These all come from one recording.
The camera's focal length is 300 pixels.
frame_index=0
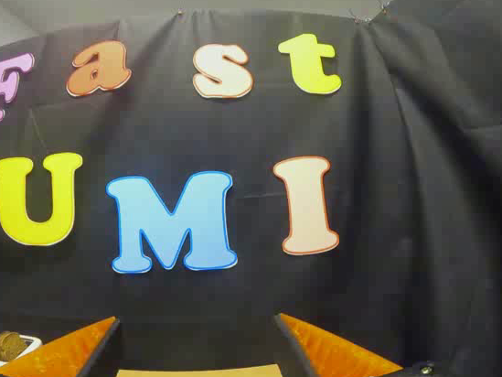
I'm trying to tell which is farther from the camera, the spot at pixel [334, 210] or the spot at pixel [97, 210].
spot at pixel [334, 210]
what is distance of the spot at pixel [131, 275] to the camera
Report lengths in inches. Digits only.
28.5
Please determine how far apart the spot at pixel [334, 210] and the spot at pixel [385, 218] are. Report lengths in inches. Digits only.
6.5
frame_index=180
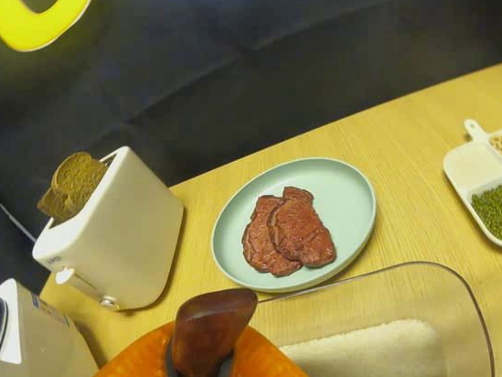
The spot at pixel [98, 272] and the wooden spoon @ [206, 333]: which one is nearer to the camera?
wooden spoon @ [206, 333]
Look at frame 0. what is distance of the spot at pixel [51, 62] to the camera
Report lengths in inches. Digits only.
29.7
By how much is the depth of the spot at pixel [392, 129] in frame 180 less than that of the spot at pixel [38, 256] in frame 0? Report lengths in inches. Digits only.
10.0
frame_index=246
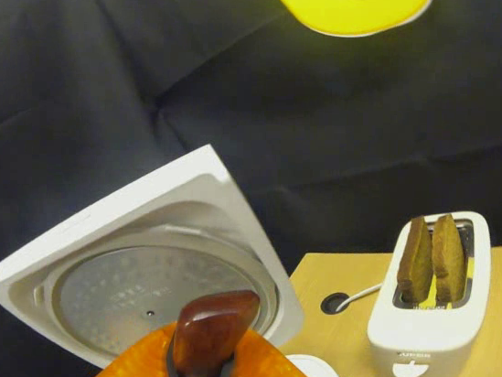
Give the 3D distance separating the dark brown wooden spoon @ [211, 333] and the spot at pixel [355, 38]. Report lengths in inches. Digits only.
19.7
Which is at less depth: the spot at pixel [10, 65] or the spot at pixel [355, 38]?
spot at pixel [355, 38]
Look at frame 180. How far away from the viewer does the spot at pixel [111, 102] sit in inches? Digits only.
19.9
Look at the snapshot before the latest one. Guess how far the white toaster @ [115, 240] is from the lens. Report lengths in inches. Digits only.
11.8
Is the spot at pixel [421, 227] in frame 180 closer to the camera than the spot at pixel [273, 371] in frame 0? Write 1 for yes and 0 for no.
1
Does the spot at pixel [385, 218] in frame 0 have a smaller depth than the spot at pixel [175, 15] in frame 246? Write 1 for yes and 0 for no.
0
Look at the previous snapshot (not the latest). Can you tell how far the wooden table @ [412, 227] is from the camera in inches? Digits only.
11.0
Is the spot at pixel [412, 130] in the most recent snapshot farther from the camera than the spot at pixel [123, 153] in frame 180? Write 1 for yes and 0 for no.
1
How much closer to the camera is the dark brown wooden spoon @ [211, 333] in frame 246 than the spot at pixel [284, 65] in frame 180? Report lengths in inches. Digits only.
14.9
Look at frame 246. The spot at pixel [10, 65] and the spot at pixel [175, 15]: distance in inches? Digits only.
22.1
